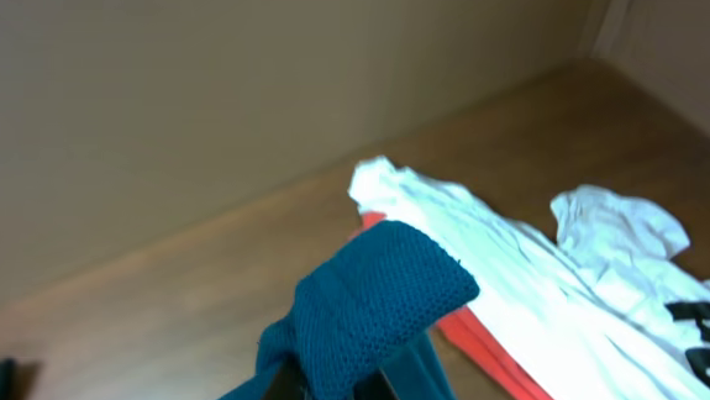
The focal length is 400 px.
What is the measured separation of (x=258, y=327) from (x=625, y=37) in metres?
0.746

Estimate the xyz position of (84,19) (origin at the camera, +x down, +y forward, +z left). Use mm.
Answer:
(-202, 428, 301)

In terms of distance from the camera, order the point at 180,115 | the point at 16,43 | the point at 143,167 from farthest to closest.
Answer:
the point at 143,167
the point at 180,115
the point at 16,43

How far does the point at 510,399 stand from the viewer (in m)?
0.463

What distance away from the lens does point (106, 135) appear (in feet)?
1.791

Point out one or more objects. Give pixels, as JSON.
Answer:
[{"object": "cloth", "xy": [377, 299]}]

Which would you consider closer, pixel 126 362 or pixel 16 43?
pixel 16 43

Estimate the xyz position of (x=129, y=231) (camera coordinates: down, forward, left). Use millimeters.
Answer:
(57, 705, 411)

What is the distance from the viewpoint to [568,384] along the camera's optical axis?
1.422ft

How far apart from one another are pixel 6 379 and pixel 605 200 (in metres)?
0.952

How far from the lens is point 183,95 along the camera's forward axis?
537 mm

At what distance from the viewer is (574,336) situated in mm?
459

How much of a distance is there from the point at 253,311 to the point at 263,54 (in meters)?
0.376

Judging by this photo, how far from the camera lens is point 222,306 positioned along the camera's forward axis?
626 mm

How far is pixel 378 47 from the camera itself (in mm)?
579

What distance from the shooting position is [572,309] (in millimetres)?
474

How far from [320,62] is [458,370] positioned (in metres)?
0.447

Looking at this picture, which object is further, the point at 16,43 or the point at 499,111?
the point at 499,111
